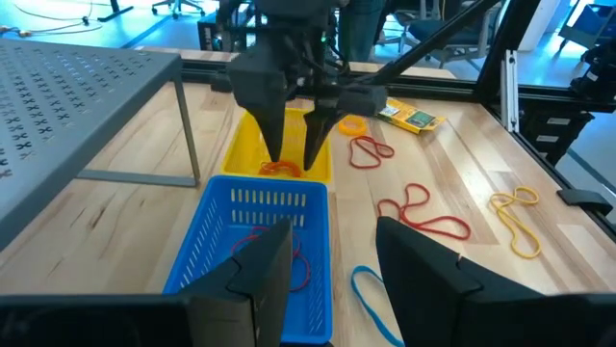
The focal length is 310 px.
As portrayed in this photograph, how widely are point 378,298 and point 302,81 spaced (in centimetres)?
20.6

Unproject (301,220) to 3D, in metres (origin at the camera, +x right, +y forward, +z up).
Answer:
(-0.009, 0.324, -0.045)

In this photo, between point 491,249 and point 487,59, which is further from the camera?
point 487,59

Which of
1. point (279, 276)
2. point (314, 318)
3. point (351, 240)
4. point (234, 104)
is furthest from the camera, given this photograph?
point (234, 104)

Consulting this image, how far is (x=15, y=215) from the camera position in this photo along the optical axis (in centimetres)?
13.2

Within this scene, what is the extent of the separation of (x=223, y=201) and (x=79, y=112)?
14.6 centimetres

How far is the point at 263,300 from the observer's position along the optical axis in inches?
2.50

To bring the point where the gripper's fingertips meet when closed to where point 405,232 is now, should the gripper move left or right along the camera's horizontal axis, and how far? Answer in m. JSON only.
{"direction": "right", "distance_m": 0.018}

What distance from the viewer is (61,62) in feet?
0.830

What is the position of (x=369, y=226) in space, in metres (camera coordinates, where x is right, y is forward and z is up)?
(0.065, 0.346, -0.055)

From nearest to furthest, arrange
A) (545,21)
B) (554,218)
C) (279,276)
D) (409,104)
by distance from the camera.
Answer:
1. (279,276)
2. (554,218)
3. (409,104)
4. (545,21)

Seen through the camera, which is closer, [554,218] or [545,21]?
[554,218]

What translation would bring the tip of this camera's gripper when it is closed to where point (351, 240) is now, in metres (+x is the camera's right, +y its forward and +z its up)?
(0.034, 0.220, -0.048)

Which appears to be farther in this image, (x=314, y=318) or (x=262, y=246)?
(x=314, y=318)

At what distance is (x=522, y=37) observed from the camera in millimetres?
547

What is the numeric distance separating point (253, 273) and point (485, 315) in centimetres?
4.4

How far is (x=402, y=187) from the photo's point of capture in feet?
1.325

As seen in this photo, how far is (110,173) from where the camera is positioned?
37.9 cm

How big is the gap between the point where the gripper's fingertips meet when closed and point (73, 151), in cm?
14.9

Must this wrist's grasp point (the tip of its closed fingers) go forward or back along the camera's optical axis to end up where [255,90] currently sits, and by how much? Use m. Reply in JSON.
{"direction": "forward", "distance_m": 0.145}

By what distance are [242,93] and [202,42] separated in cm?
249.5

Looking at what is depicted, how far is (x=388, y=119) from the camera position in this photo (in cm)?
53.4

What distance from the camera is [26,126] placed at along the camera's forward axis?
6.97 inches

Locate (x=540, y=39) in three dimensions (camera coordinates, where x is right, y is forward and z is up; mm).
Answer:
(2766, 3700, 1649)

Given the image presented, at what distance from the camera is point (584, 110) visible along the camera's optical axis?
0.632m

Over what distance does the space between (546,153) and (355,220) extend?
58.9 cm

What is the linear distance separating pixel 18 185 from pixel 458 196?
1.358ft
